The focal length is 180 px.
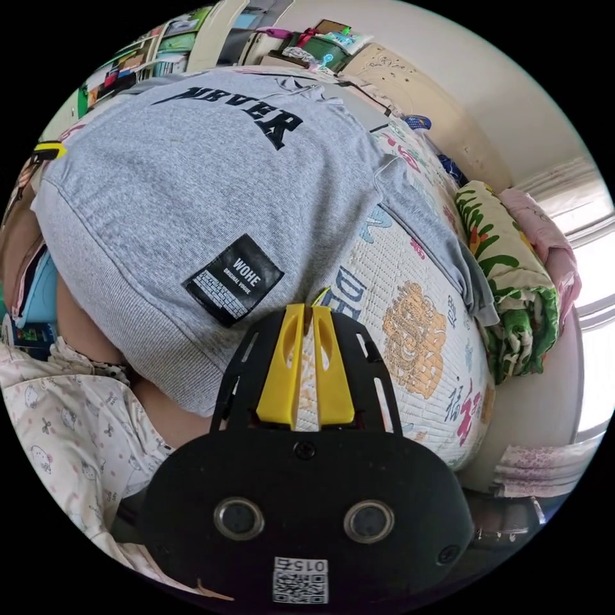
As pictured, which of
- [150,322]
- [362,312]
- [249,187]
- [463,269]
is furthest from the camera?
[463,269]

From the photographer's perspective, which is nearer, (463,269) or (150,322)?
(150,322)

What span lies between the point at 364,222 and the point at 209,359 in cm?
33.2

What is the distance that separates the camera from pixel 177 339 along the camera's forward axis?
0.17 metres

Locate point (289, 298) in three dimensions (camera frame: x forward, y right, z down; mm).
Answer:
(229, -21, -15)

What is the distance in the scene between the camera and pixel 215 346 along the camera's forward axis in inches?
7.29

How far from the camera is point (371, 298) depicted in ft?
0.99

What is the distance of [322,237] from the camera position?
26.9 centimetres

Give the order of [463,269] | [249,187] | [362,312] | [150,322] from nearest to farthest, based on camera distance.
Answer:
[150,322], [249,187], [362,312], [463,269]

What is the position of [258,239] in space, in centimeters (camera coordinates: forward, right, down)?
(21.8, -6.1, -9.0)

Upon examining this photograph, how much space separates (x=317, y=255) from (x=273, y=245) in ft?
0.23

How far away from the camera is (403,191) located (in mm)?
458

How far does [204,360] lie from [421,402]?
0.42 meters

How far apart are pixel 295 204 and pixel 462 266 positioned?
618 millimetres

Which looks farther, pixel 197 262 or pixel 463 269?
pixel 463 269

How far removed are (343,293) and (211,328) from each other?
19.3 centimetres

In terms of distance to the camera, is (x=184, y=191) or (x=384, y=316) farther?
(x=384, y=316)

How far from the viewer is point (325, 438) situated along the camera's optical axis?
0.05 meters

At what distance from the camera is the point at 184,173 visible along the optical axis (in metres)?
0.18

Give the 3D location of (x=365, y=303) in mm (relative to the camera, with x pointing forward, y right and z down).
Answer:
(294, 101, -9)

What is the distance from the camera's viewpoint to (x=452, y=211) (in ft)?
2.49

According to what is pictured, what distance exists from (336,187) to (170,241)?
0.29 m

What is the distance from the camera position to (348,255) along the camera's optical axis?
0.30 metres
